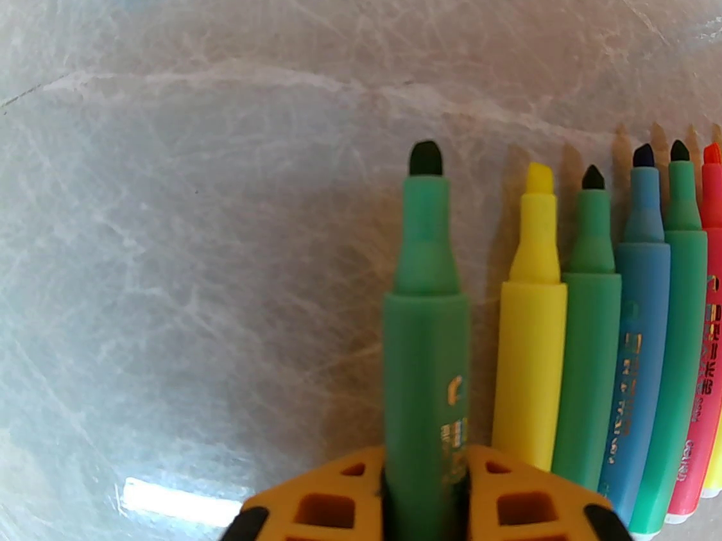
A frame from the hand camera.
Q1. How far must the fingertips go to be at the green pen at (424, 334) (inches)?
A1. 1.7

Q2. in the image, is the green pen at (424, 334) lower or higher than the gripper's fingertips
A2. higher

